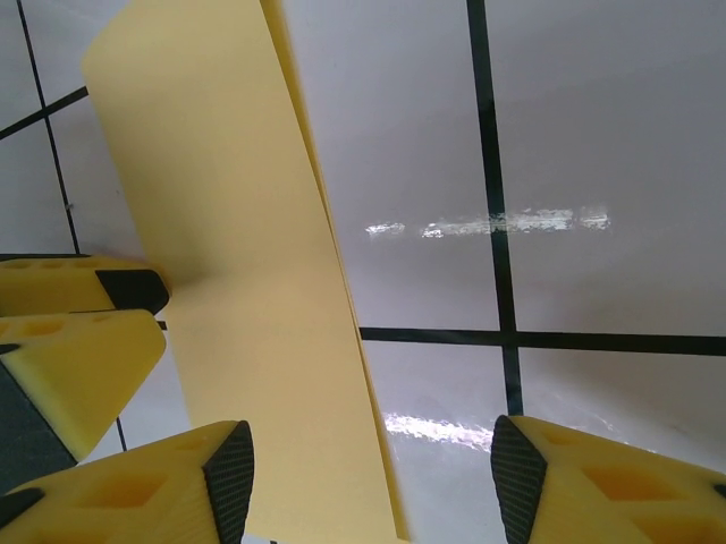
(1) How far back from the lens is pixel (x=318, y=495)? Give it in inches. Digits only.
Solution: 6.2
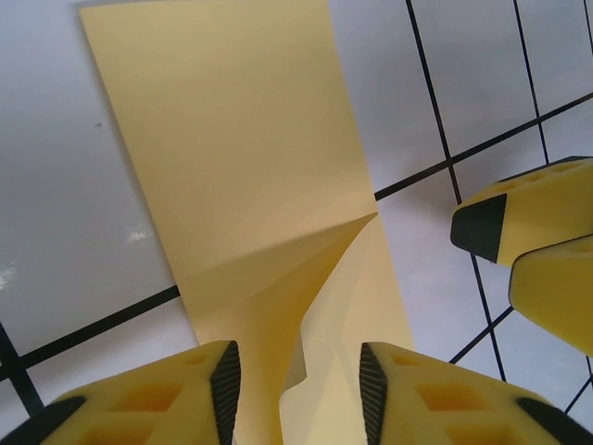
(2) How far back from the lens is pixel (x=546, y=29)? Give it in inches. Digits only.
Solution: 9.8
